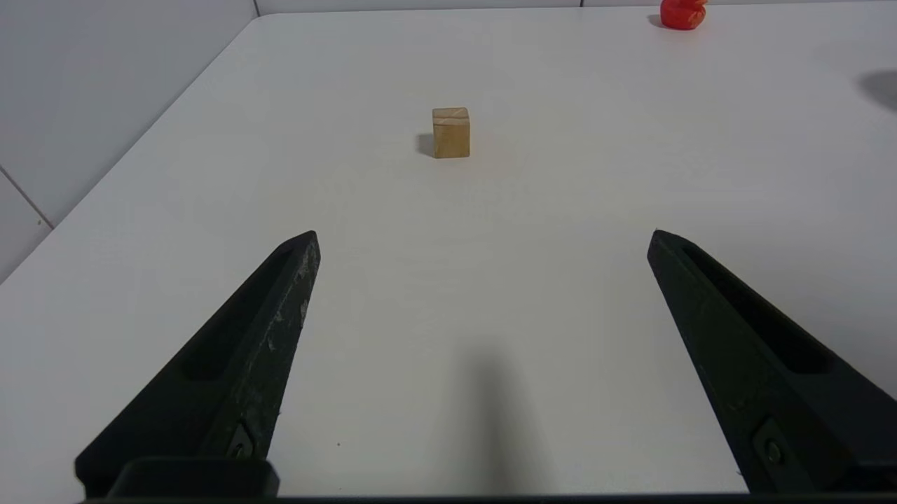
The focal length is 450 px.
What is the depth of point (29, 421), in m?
0.19
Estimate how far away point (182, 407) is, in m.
0.07
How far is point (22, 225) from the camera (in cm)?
26.2
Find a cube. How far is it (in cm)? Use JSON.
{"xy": [451, 133], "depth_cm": 30.5}
